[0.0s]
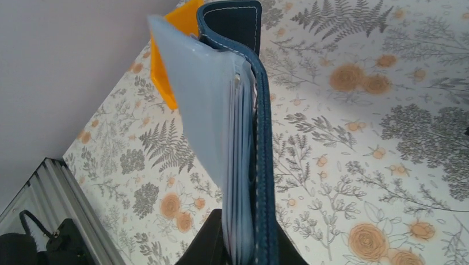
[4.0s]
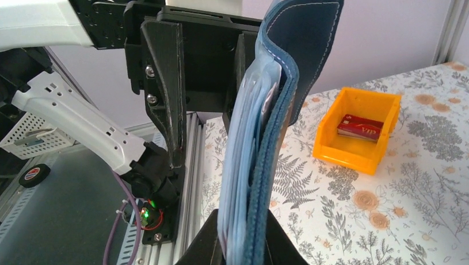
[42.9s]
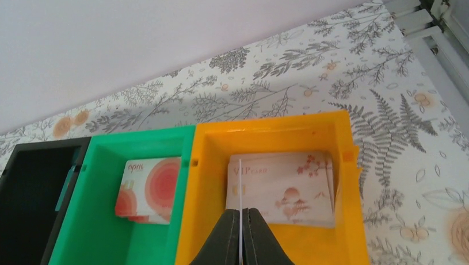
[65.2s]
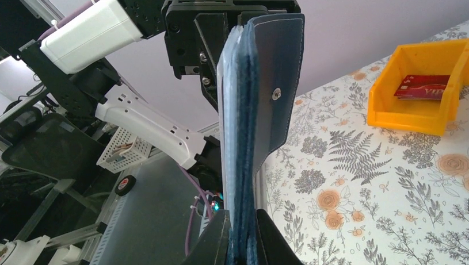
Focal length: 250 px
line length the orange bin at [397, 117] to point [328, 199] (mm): 190
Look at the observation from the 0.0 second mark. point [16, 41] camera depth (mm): 478
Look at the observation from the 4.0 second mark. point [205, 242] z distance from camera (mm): 66
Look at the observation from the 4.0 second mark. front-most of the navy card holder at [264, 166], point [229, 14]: navy card holder at [264, 166]
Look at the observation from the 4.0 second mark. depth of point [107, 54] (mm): 649
